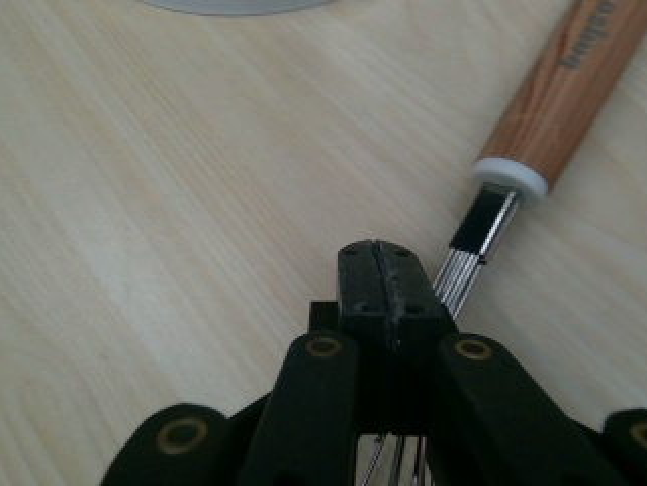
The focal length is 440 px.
The wooden handle at 565,86 lies at roughly 11.9 centimetres from the camera.
Comparing the spot at pixel 69,403 with the spot at pixel 334,341, the nearer to the camera is the spot at pixel 334,341.
Measured from the camera, the spot at pixel 524,94 is 12.4 centimetres away.
The depth at the spot at pixel 381,349 is 7.5 centimetres.
The depth of the spot at pixel 631,193 is 12.6 centimetres.
The distance between the lens and the spot at pixel 261,160 is 14.0 centimetres.
